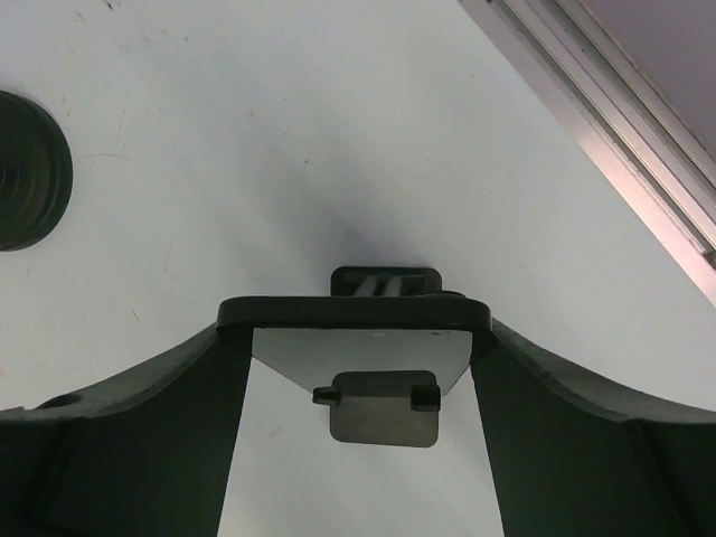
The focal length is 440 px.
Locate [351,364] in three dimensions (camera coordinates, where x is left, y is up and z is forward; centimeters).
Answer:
(0.4, -3.3, 15.8)

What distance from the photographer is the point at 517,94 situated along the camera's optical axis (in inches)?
10.39

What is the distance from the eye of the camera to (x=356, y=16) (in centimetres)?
27.3

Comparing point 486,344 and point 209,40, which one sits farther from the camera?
point 209,40

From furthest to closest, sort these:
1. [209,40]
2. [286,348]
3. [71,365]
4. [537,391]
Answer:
[71,365], [209,40], [286,348], [537,391]

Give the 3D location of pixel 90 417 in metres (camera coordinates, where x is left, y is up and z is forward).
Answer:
(0.039, -0.021, 0.062)

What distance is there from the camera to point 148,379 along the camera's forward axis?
87mm

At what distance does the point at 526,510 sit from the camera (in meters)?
0.096

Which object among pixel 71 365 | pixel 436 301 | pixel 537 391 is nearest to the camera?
pixel 537 391

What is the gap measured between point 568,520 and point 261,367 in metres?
0.242

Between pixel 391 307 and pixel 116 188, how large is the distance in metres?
0.269

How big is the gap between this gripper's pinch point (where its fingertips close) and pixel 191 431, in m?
0.068

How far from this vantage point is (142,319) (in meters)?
0.305

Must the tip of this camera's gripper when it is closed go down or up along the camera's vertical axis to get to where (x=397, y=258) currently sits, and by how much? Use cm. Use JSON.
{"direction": "up", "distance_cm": 2.5}

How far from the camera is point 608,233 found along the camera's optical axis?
10.32 inches

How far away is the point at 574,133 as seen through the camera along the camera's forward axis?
0.865ft

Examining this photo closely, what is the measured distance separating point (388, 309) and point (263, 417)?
22.0 cm

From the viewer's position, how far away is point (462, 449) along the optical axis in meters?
0.281

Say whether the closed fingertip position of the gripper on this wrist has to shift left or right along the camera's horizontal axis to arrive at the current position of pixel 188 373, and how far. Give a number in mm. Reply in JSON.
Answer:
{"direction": "left", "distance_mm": 36}

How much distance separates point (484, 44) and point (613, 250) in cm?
14.8

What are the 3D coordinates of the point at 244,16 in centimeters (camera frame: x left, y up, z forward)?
(7.7, 16.7, 28.2)

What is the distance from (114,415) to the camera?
66 millimetres

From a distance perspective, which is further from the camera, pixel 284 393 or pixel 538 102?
pixel 284 393

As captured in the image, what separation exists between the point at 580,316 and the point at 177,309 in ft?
0.865

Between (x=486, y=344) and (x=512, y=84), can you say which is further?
(x=512, y=84)

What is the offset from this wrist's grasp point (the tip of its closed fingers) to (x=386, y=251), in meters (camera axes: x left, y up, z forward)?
(-0.016, 0.030, 0.130)

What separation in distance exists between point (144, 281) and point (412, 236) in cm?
18.7
